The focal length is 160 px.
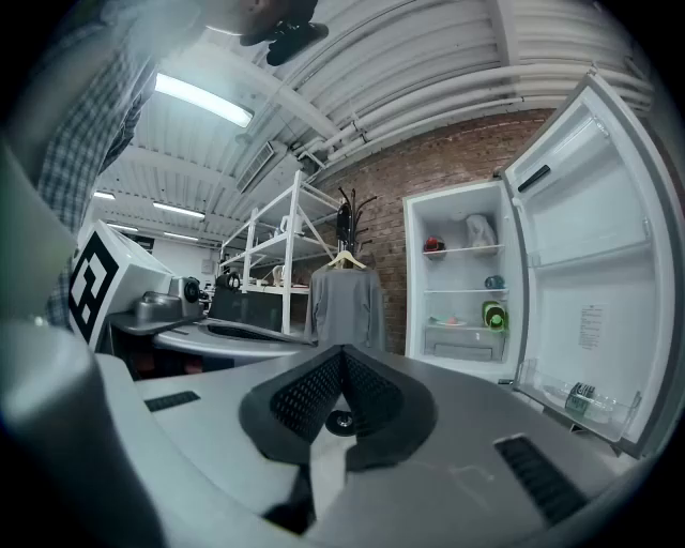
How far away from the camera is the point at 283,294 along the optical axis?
1.104 meters

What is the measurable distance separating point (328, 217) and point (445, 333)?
5.422 feet

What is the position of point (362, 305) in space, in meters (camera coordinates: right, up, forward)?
(0.112, -0.206, 0.923)

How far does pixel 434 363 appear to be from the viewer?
582 mm

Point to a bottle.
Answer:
(588,399)

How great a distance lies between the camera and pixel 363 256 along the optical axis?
1005mm

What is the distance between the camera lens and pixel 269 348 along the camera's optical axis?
84 millimetres

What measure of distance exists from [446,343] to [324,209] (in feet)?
5.313

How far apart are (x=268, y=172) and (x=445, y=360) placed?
2.792 m

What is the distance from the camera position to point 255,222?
182.1cm

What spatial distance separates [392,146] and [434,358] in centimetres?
191.6

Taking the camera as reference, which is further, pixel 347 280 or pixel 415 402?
pixel 347 280

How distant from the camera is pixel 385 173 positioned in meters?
1.460

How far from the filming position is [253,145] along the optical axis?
1767 millimetres

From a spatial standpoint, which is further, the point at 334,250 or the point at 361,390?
the point at 334,250

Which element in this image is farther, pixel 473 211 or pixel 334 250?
pixel 334 250

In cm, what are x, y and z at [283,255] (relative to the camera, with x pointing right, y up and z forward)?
(-72.8, 18.3, 189.3)

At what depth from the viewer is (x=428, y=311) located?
0.851m
